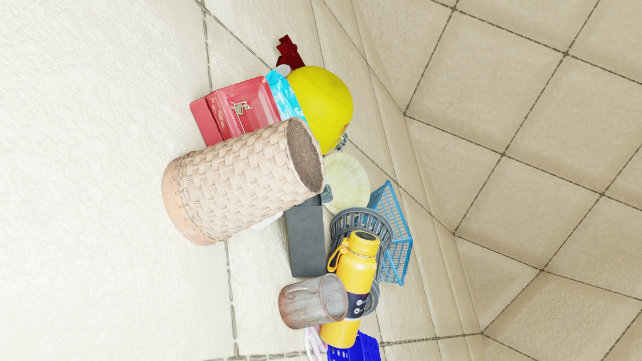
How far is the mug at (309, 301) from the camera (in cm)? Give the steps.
Edges: (278, 308), (347, 294)
Physical size across the view ≈ 13.2 cm
Apparent size = √((347 − 278)² + (308 − 294)²) = 70 px
Focal length ≈ 460 px
Distance from the camera = focal length × physical size / apparent size = 460 × 13.2 / 70 = 86.7 cm
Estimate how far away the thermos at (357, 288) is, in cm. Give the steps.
Edges: (360, 230), (332, 347)
Physical size across the view ≈ 24.2 cm
Apparent size = √((360 − 332)² + (347 − 230)²) = 120 px
Distance from the camera = focal length × physical size / apparent size = 460 × 24.2 / 120 = 92.8 cm
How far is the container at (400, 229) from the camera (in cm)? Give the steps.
Edges: (385, 181), (403, 284)
Physical size across the view ≈ 35.0 cm
Apparent size = √((403 − 385)² + (284 − 181)²) = 105 px
Distance from the camera = focal length × physical size / apparent size = 460 × 35.0 / 105 = 153.3 cm
